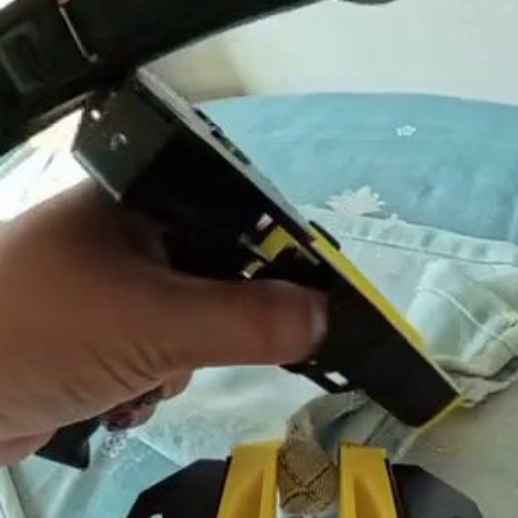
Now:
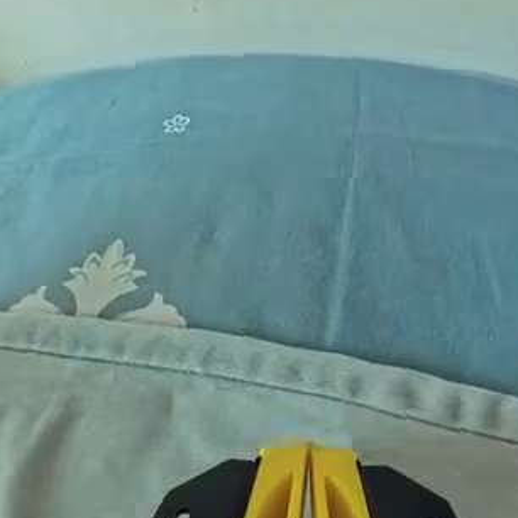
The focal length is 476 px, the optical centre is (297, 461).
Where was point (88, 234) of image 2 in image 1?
[342, 181]
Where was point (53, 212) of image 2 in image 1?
[317, 167]
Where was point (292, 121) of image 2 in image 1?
[488, 138]
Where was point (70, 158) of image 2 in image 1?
[328, 140]
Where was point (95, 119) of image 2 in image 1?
[346, 120]
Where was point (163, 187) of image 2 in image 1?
[399, 163]
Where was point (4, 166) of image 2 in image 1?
[274, 139]
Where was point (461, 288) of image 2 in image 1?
out of view
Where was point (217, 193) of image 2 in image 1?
[436, 171]
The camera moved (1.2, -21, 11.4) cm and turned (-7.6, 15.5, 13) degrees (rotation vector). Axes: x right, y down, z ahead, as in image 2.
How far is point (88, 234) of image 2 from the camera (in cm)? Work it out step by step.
Match in image 1: (342, 181)
Lens distortion: too large to triangulate
Depth: about 35.0 cm
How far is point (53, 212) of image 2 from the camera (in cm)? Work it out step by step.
Match in image 1: (317, 167)
Lens distortion: too large to triangulate
Depth: about 36.7 cm
